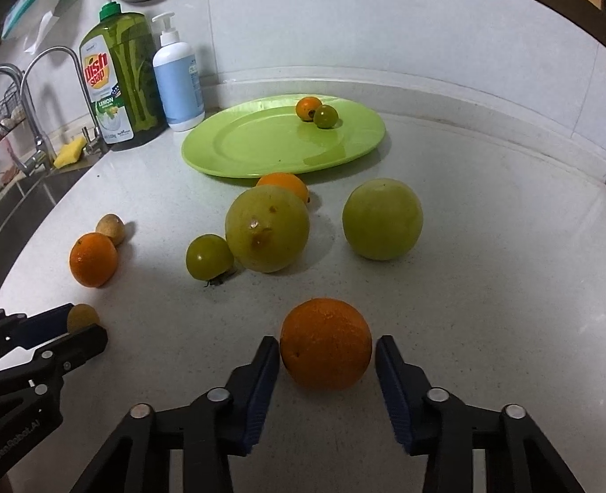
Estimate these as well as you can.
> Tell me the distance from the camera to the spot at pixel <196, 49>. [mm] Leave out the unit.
333
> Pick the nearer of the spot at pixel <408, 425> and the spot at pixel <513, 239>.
spot at pixel <408, 425>
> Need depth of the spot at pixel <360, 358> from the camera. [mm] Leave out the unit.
97
